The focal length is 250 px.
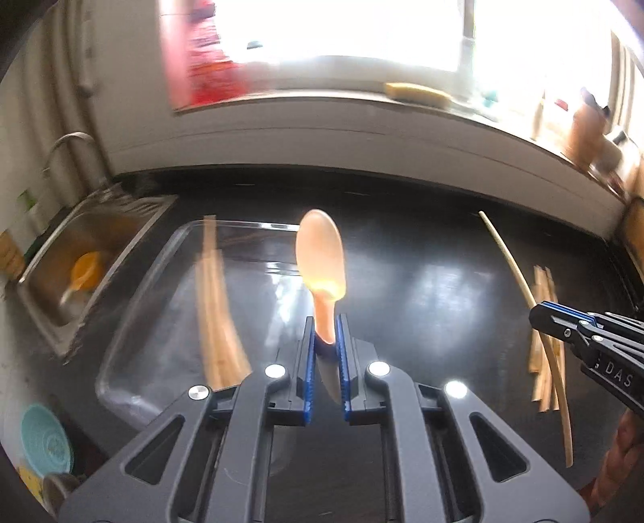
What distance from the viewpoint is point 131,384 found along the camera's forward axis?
18.9 cm

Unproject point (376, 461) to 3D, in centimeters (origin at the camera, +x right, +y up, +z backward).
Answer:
(4.8, -18.0, -16.4)

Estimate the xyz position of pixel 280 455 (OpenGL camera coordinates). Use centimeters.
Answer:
(-3.8, -17.4, -16.8)

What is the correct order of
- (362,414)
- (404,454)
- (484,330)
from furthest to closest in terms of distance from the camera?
(484,330)
(362,414)
(404,454)

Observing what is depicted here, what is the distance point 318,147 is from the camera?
16.02 inches

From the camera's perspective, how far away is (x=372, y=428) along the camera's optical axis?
0.187 meters

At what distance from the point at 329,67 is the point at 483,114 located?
29.5 cm

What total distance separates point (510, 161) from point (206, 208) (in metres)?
0.578

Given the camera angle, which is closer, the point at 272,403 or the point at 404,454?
the point at 404,454

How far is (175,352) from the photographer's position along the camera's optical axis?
231 mm

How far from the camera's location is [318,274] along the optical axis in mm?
151

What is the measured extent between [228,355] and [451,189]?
44.0 centimetres

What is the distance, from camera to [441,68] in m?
0.304

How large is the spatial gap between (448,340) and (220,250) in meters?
0.320

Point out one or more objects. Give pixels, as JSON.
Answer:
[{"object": "clear tray", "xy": [133, 322]}]

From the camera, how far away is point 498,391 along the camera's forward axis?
0.639ft

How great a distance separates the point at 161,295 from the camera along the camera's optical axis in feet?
0.858

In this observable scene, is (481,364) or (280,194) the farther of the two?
(280,194)
